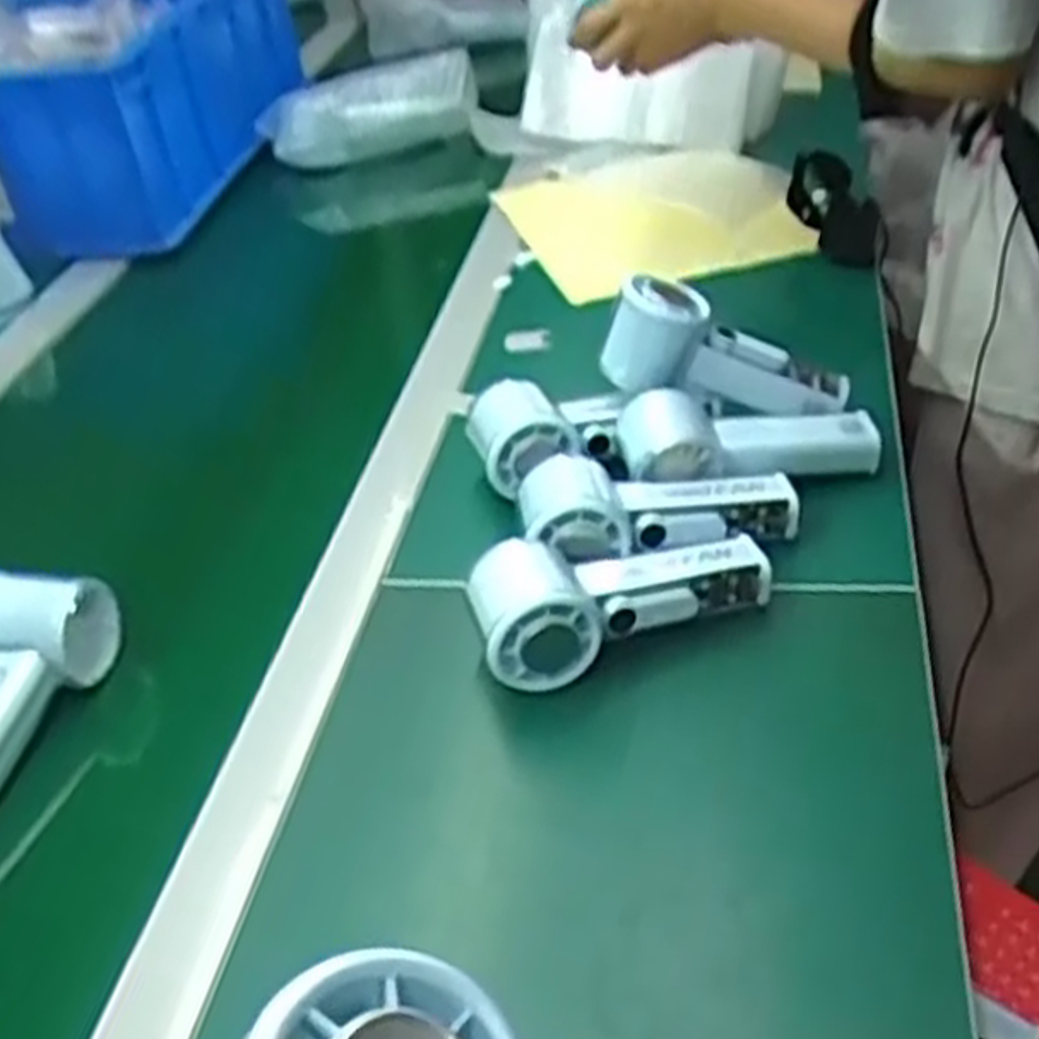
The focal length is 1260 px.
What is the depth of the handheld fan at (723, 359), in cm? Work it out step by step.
Edge pixels: (609, 328), (849, 384)
Physical size ≈ 15.1 cm
Size in the image = sqrt((849 - 609)^2 + (384 - 328)^2) = 246 px
Depth = focal length * physical size / size in the image = 1260 * 15.1 / 246 = 77.3 cm
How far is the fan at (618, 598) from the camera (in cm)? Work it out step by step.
Edge pixels: (466, 598), (772, 590)
Physical size ≈ 15.7 cm
Size in the image = sqrt((772 - 466)^2 + (598 - 590)^2) = 306 px
Depth = focal length * physical size / size in the image = 1260 * 15.7 / 306 = 64.6 cm
